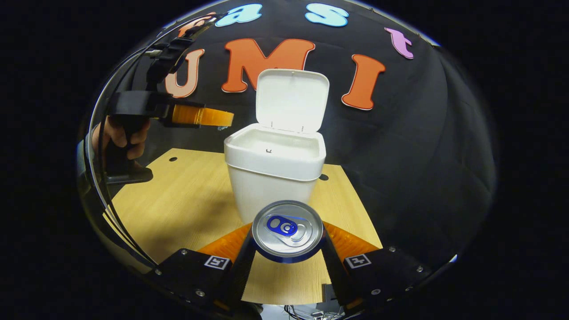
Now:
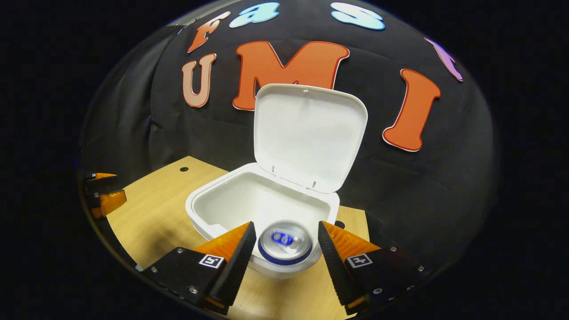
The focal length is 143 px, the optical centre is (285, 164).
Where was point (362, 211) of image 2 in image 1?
[339, 166]
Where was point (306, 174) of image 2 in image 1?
[296, 123]
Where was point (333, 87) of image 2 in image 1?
[302, 70]
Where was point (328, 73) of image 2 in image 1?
[299, 61]
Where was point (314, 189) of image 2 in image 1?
[302, 132]
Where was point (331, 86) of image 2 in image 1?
[301, 70]
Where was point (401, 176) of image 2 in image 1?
[363, 130]
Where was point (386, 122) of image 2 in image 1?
[343, 90]
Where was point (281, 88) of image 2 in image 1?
[275, 71]
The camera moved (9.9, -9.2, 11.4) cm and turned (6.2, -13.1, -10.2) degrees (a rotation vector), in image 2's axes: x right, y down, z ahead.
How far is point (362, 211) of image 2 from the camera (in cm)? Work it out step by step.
Match in image 1: (339, 166)
Lens distortion: too large to triangulate
Depth by eye ≈ 55.3 cm
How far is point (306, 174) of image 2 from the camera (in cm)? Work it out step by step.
Match in image 1: (296, 123)
Lens distortion: too large to triangulate
Depth by eye ≈ 25.4 cm
